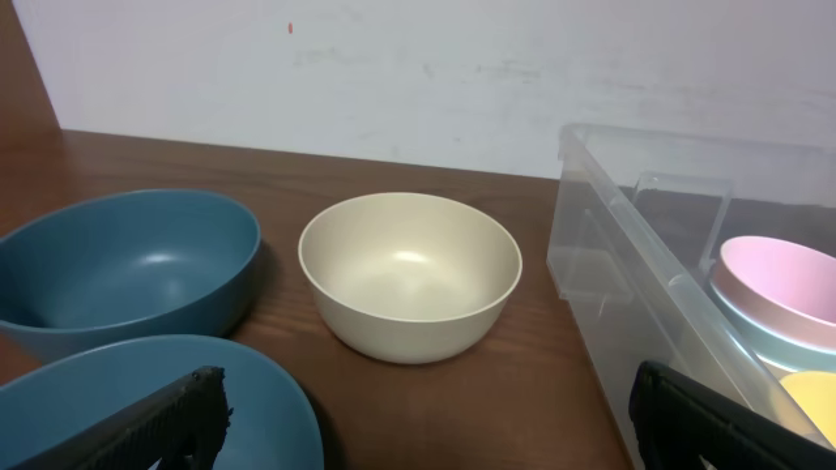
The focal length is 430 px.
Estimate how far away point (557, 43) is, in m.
0.522
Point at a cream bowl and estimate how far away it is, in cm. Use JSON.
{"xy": [410, 260], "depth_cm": 40.0}
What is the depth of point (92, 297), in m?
0.331
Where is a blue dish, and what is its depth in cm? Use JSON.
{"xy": [126, 268], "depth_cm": 35.7}
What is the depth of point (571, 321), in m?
0.362
